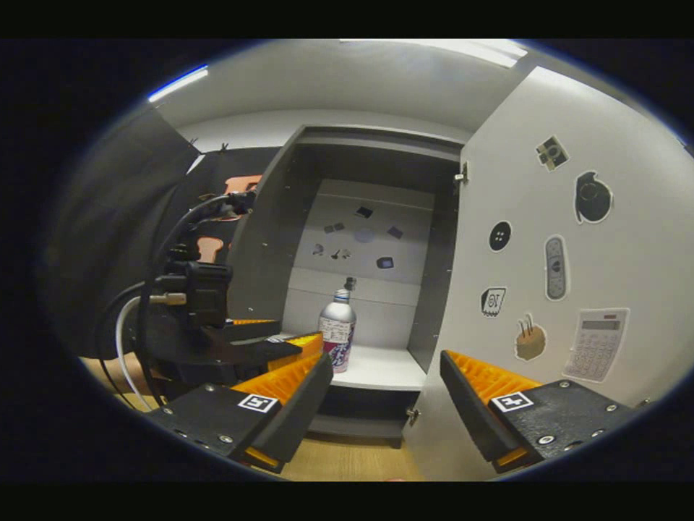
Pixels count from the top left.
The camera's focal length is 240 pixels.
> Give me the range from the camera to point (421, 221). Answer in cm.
Looks like 69.6 centimeters.
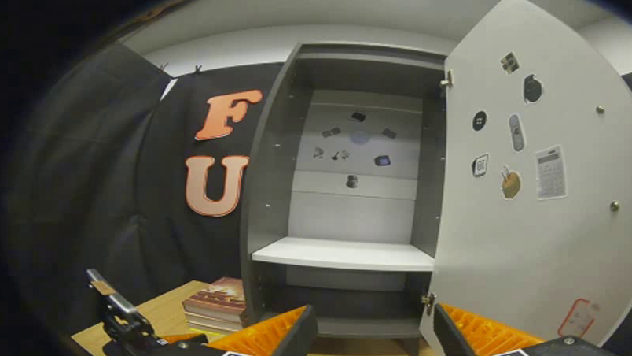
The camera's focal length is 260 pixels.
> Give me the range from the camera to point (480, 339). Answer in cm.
Looks like 6.8 centimeters.
